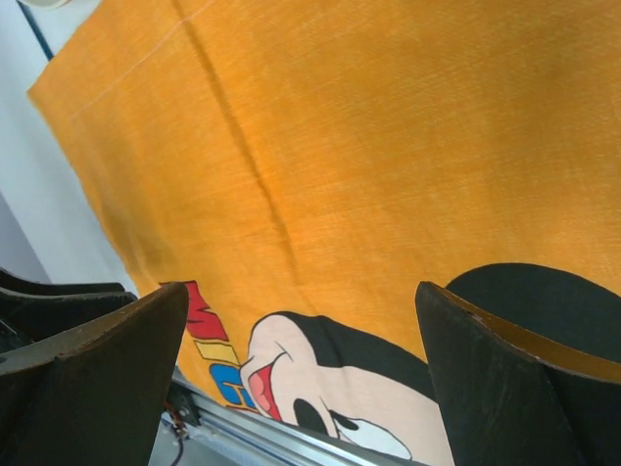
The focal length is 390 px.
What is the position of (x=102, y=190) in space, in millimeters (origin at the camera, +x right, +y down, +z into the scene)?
(-230, -47, 421)

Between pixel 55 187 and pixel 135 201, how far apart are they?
0.622 ft

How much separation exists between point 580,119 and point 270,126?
0.544ft

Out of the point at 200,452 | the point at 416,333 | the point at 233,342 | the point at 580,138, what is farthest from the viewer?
the point at 200,452

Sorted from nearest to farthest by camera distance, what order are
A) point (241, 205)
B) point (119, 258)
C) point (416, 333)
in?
point (416, 333)
point (241, 205)
point (119, 258)

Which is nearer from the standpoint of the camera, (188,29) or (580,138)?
(580,138)

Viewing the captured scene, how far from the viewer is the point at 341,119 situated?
217 millimetres

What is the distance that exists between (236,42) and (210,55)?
2.6 cm

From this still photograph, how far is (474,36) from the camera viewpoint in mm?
163

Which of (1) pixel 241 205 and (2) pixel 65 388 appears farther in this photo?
(1) pixel 241 205

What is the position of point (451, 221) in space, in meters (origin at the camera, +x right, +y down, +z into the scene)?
(0.076, -0.006, 0.206)

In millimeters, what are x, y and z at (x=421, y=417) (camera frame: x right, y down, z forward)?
(84, 139, 285)

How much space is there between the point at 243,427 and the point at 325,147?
39.7 centimetres

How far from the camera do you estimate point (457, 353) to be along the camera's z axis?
0.11m

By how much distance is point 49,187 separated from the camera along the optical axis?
507 mm

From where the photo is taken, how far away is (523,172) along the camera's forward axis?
175 millimetres

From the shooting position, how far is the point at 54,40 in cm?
34.9

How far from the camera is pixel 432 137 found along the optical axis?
0.19m

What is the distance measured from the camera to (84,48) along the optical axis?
32.7 cm

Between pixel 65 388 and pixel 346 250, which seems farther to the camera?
pixel 346 250

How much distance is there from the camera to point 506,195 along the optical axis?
7.23 inches

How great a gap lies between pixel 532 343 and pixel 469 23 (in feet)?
0.45

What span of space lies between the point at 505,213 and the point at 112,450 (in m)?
0.18
